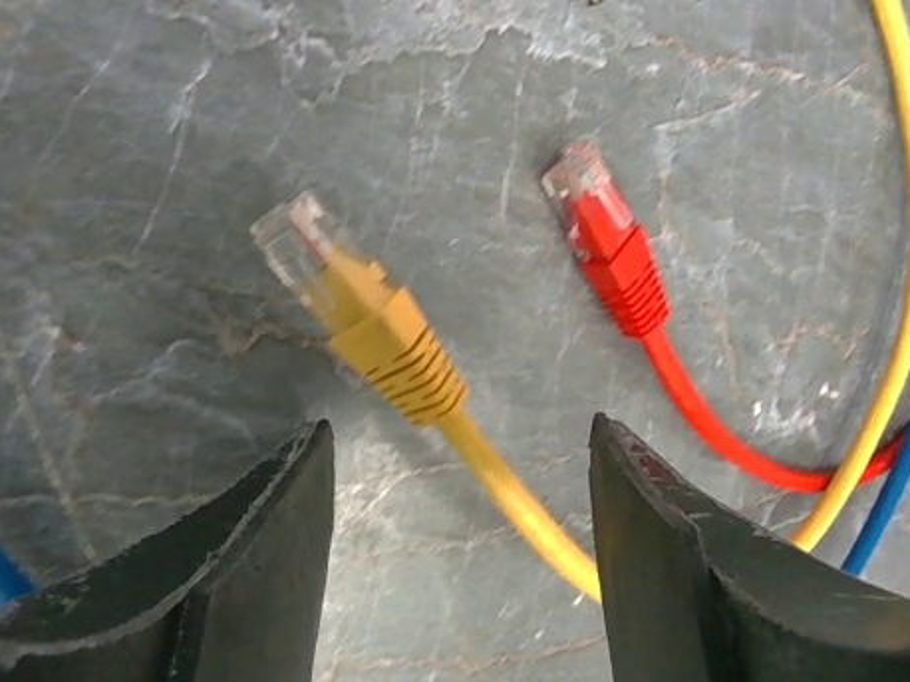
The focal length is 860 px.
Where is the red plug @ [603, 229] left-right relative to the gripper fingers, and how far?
About 1.1 inches right, I think.
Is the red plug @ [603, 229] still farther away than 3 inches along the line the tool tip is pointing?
No.
